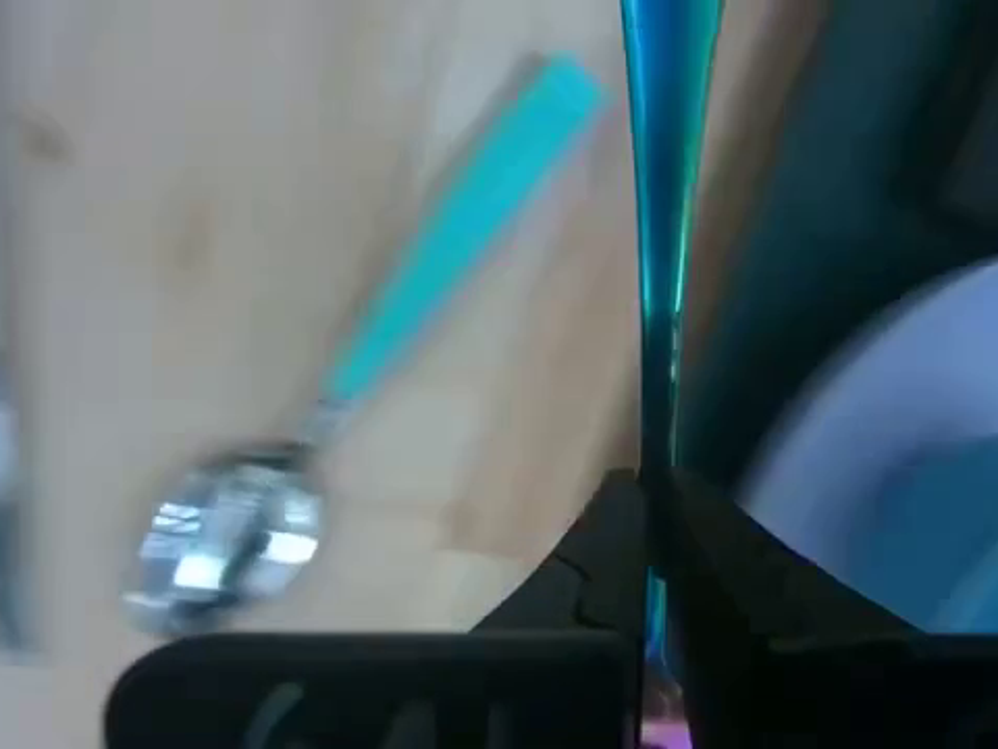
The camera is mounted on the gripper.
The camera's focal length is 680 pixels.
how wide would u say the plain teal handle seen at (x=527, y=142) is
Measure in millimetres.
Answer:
18 mm
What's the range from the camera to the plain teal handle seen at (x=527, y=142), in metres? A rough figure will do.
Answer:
0.20 m
